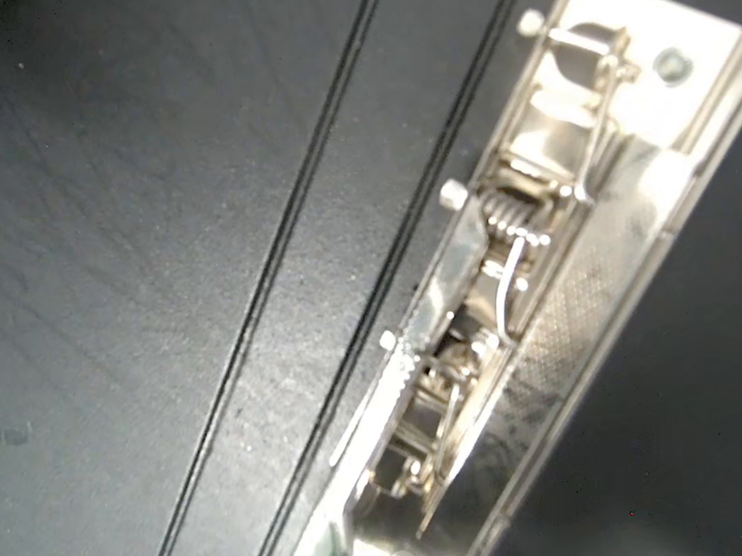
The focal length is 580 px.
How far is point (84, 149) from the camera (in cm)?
11.7
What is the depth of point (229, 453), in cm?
11.7
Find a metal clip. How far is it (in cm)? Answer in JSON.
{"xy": [642, 81], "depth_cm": 8.0}
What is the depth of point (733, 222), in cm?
8.1
